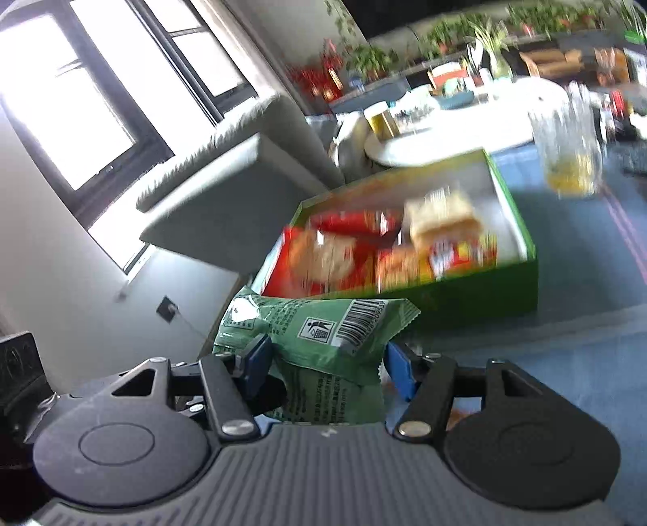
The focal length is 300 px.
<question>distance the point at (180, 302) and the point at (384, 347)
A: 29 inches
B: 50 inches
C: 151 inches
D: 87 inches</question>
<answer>B</answer>
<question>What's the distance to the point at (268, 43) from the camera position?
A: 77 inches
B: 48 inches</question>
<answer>A</answer>
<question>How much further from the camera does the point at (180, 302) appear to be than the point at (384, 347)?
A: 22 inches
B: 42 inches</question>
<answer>B</answer>
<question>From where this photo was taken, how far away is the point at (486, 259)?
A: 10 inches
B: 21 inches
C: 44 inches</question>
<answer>A</answer>
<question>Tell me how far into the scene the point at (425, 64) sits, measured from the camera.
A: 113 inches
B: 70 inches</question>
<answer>B</answer>
